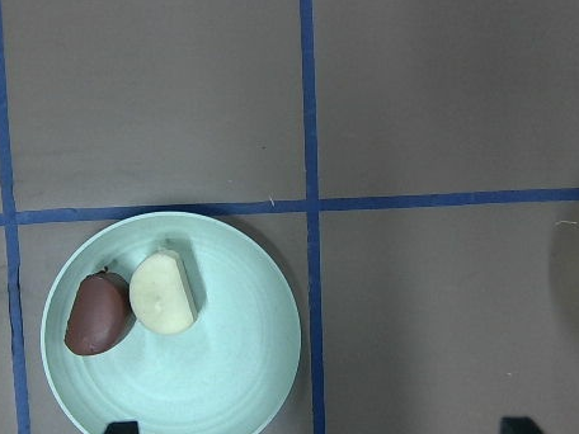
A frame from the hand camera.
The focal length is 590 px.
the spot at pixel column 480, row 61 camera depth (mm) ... 478
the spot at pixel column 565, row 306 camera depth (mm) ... 494
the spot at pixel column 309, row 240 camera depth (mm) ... 478
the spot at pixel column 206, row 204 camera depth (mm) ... 471
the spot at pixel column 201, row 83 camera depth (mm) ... 465
